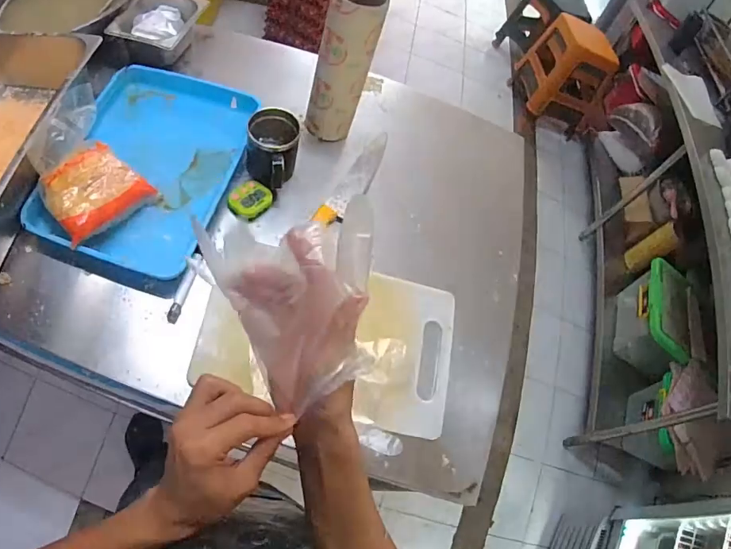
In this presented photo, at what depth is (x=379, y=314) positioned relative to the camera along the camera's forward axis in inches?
30.85

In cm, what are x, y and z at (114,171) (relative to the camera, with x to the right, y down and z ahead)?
(-38.0, -16.8, 67.4)

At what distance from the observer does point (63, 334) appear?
1490 mm

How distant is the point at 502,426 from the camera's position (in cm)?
156.3

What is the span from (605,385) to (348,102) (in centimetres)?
142.9

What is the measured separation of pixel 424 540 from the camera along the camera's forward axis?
1417 mm

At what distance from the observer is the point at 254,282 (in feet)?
1.23

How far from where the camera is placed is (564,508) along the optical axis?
1.51 metres

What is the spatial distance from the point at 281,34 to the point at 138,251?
5.243 ft

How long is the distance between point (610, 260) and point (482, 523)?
1.13m

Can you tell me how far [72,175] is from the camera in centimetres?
63.3

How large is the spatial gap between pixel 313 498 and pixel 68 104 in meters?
0.69

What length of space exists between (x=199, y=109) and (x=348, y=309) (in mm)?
671

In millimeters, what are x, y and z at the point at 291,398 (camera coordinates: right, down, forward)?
(-55, 96, 364)

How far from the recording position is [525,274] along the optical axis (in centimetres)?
191.8

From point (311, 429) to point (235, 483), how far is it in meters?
0.07

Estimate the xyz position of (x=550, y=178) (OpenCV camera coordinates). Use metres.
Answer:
(0.890, -0.450, 2.151)

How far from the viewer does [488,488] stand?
5.002 feet
